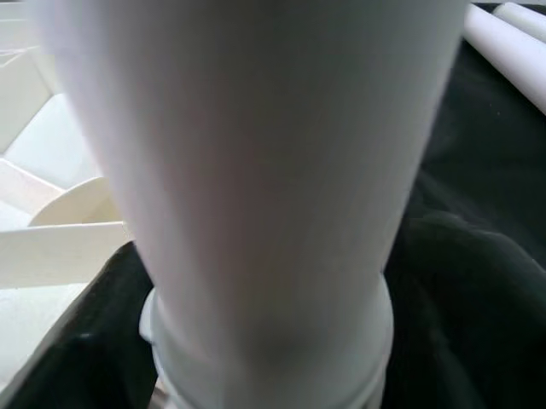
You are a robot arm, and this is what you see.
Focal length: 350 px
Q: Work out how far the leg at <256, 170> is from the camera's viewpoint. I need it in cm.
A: about 4.8 cm
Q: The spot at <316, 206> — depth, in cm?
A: about 5.1 cm
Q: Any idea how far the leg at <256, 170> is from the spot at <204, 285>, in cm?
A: about 2.4 cm
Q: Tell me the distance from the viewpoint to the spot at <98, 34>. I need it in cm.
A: about 5.0 cm
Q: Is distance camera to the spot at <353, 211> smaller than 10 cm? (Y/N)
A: Y
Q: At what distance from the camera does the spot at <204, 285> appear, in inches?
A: about 2.4 in
